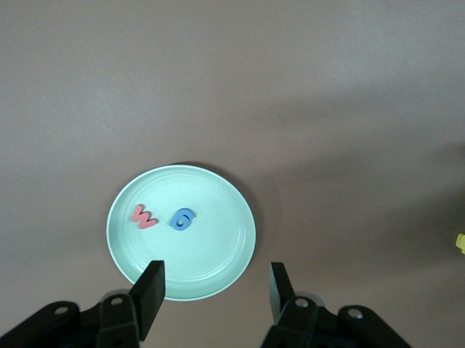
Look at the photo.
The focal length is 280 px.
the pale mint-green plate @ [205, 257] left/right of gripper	left
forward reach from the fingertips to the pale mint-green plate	0.241 meters
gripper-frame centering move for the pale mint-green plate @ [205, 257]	left: 0.032 meters / down: 0.076 meters
